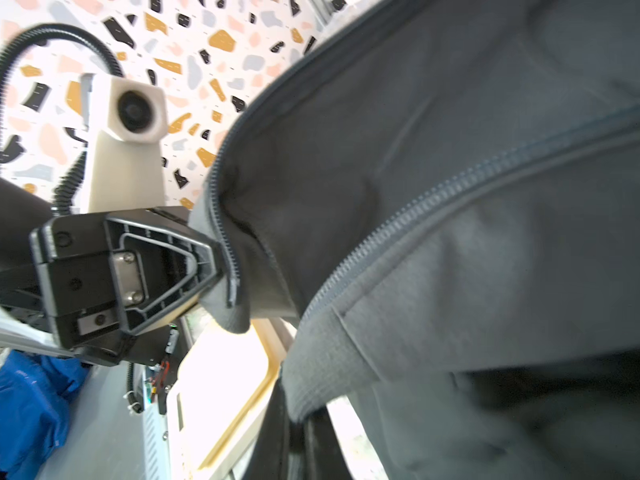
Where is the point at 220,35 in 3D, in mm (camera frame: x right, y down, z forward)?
(-234, -445, 602)

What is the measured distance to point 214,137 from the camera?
2.163 feet

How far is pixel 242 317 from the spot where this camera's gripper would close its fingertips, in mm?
43

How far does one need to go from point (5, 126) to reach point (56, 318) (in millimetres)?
608

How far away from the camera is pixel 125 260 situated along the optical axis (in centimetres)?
13.9

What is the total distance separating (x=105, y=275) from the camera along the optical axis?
0.141m

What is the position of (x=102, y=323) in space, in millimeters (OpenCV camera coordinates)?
(-127, 45, 146)

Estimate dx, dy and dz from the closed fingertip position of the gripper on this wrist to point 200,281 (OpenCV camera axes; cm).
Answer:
(-4.7, -3.1, 2.8)

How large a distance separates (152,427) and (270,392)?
0.250m

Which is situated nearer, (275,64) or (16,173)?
(16,173)

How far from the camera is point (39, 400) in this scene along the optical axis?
531 mm

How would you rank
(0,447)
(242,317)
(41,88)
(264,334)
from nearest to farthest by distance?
(242,317)
(264,334)
(41,88)
(0,447)

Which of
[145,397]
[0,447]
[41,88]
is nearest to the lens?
[145,397]

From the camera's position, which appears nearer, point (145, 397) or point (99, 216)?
point (99, 216)

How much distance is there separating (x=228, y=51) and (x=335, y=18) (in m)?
0.271

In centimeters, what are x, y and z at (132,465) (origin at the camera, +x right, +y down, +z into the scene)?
(-25.8, 28.9, 34.9)

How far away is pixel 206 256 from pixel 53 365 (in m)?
0.792

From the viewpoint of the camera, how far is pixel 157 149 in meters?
0.167

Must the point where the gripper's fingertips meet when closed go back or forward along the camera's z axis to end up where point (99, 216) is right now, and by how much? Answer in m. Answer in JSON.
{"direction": "forward", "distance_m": 0.041}

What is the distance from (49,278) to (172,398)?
0.268 meters

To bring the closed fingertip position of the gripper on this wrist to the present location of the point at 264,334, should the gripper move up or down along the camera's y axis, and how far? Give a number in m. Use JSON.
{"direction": "down", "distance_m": 0.043}

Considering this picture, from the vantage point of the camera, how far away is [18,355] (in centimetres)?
56.9

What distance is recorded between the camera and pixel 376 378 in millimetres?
75

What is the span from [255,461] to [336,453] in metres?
0.019

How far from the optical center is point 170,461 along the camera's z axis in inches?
12.05

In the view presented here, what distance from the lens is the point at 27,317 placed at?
207mm

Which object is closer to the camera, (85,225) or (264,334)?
(85,225)
